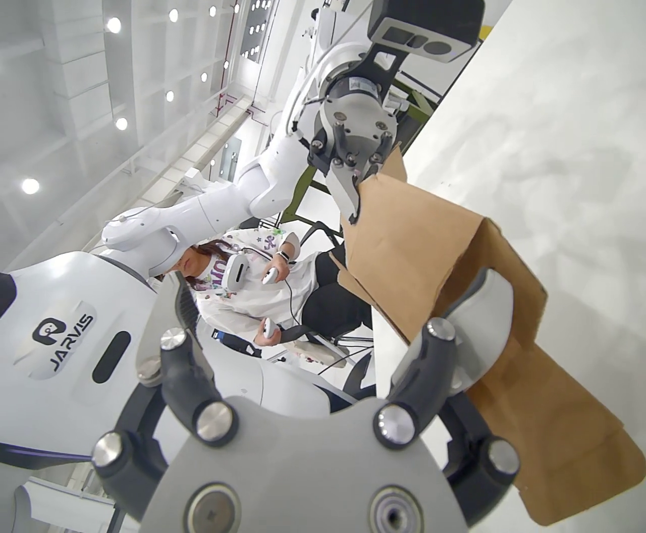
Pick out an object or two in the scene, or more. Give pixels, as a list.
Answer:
- carton (402, 236)

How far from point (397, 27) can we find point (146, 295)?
0.463 metres

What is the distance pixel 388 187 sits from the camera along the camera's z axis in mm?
158

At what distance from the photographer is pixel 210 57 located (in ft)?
17.375

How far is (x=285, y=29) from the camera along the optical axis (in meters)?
4.935

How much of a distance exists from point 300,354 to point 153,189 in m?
5.524

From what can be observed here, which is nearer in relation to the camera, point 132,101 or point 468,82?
point 468,82

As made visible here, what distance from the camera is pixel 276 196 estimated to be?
1.620 feet

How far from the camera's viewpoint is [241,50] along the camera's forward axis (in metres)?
5.601

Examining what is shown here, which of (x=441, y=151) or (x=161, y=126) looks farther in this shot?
(x=161, y=126)

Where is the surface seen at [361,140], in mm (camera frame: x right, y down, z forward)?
(37, -99, 216)

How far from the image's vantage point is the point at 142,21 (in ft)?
11.857

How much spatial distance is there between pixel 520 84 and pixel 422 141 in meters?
0.215

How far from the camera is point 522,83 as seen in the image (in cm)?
30.3

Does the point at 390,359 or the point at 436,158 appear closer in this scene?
the point at 390,359

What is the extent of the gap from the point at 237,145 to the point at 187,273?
233.70 inches

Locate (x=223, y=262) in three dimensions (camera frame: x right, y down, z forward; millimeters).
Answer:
(-379, 45, 955)

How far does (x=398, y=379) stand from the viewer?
0.073m
